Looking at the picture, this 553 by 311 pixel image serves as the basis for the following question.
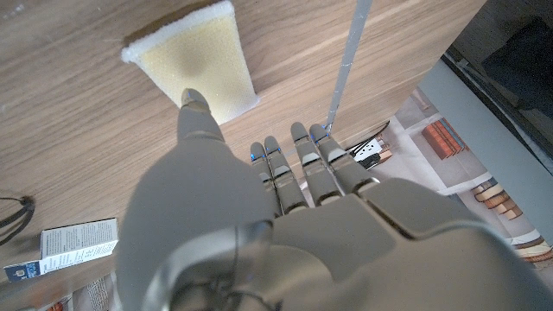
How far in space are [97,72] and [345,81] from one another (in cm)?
28.2

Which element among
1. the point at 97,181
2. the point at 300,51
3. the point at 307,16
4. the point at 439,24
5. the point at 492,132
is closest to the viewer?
the point at 307,16

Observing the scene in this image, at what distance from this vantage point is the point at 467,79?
1359 millimetres

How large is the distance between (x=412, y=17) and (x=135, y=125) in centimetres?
33.3

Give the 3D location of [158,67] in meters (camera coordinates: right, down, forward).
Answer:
(-0.084, -0.063, 0.143)

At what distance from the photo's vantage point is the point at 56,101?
14.3 cm

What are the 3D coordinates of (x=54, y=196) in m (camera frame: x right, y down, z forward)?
(-0.259, 0.039, 0.229)

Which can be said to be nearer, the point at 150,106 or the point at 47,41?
the point at 47,41

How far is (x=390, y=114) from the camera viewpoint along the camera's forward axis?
511 mm

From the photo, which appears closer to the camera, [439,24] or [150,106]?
[150,106]

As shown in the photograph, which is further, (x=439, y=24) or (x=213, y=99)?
(x=439, y=24)

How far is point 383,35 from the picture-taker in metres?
0.236

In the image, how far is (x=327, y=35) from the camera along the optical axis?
0.199 m

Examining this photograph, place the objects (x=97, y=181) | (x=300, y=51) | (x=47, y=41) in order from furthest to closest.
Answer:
(x=97, y=181)
(x=300, y=51)
(x=47, y=41)

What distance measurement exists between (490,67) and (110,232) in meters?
1.713

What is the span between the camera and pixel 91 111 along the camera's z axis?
0.529 feet

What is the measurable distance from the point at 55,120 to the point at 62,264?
0.960 feet

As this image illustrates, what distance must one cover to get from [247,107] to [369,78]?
0.213 meters

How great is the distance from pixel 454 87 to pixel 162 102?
1.915 m

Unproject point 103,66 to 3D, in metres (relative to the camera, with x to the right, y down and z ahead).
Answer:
(-0.121, -0.061, 0.137)

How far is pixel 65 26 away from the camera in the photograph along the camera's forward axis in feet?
0.368

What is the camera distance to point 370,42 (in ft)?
0.777

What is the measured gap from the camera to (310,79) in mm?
247
